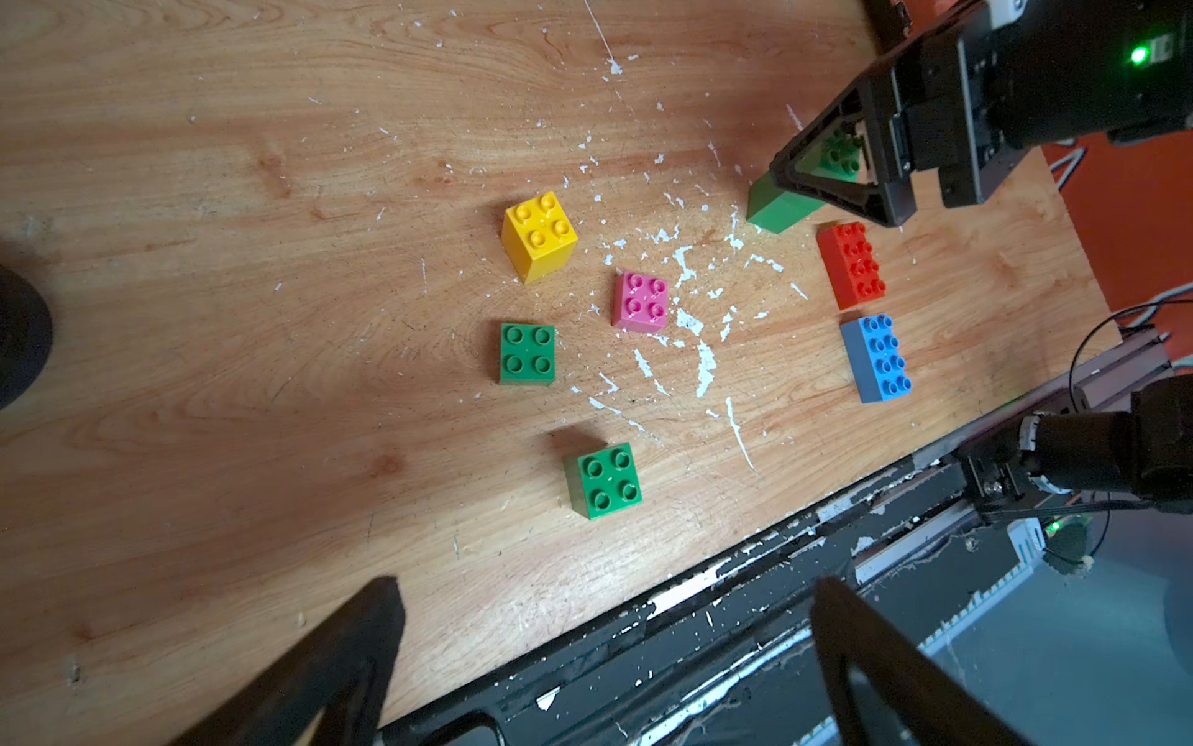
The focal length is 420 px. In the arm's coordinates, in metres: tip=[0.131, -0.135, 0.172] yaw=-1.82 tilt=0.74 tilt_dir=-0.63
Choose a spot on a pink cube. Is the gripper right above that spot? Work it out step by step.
Pink cube: at (640, 299)
Where the gripper would land: (516, 513)
Error right in the picture ≈ 0.074 m
Error up in the picture ≈ 0.124 m
Picture right, in the arm's axes = (cos(yaw), sin(yaw)) = (cos(-1.82), sin(-1.82)) = (-0.247, -0.969)
Picture up, in the arm's axes = (-sin(yaw), cos(yaw)) = (0.969, -0.247)
Move = error right × picture right + error up × picture up = 0.074 × (-0.247, -0.969) + 0.124 × (0.969, -0.247) = (0.102, -0.102) m
Goal = tip + move = (0.131, -0.135) + (0.102, -0.102) = (0.233, -0.237) m
Distance to move = √(0.102² + (-0.102)²) = 0.144 m
Lined up (within 0.02 m)? 0.144 ≥ 0.02, so no
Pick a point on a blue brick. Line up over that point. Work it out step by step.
Blue brick: at (872, 345)
Where the gripper would land: (516, 513)
Error right in the picture ≈ 0.268 m
Error up in the picture ≈ 0.107 m
Picture right, in the arm's axes = (cos(yaw), sin(yaw)) = (cos(-1.82), sin(-1.82)) = (-0.247, -0.969)
Picture up, in the arm's axes = (-sin(yaw), cos(yaw)) = (0.969, -0.247)
Move = error right × picture right + error up × picture up = 0.268 × (-0.247, -0.969) + 0.107 × (0.969, -0.247) = (0.037, -0.286) m
Goal = tip + move = (0.131, -0.135) + (0.037, -0.286) = (0.168, -0.421) m
Distance to move = √(0.037² + (-0.286)²) = 0.288 m
Lined up before the move (within 0.02 m)? 0.288 ≥ 0.02, so no
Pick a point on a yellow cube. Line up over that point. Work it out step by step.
Yellow cube: at (536, 229)
Where the gripper would land: (516, 513)
Error right in the picture ≈ 0.002 m
Error up in the picture ≈ 0.148 m
Picture right, in the arm's axes = (cos(yaw), sin(yaw)) = (cos(-1.82), sin(-1.82)) = (-0.247, -0.969)
Picture up, in the arm's axes = (-sin(yaw), cos(yaw)) = (0.969, -0.247)
Move = error right × picture right + error up × picture up = 0.002 × (-0.247, -0.969) + 0.148 × (0.969, -0.247) = (0.143, -0.038) m
Goal = tip + move = (0.131, -0.135) + (0.143, -0.038) = (0.274, -0.173) m
Distance to move = √(0.143² + (-0.038)²) = 0.148 m
Lined up before the move (within 0.02 m)? 0.148 ≥ 0.02, so no
